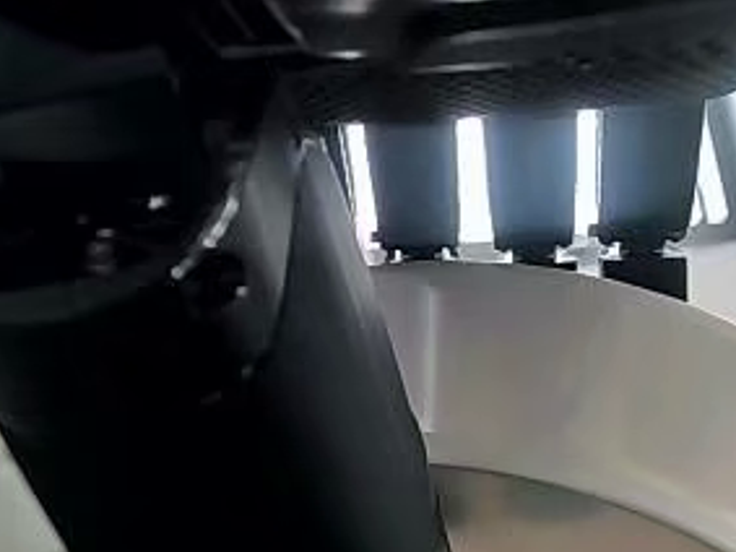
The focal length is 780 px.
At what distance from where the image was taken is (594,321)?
11.4 cm

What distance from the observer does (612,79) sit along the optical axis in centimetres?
7.3

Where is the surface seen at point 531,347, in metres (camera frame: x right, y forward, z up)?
(0.024, 0.114, -0.011)

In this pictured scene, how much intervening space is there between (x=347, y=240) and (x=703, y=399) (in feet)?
0.239

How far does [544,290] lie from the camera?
11.6 centimetres

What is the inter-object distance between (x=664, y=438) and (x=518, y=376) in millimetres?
23

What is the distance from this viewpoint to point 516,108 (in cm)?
8.4

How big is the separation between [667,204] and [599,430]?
0.044 metres

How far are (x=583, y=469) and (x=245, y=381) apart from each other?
66 millimetres

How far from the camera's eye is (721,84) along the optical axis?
78 mm

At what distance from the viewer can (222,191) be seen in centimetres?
5.7

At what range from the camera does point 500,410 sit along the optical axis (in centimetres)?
11.3

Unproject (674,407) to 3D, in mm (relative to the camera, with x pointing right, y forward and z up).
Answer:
(46, 113, -20)

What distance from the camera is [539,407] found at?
0.112m

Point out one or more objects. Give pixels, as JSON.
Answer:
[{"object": "white plate", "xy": [638, 550]}]
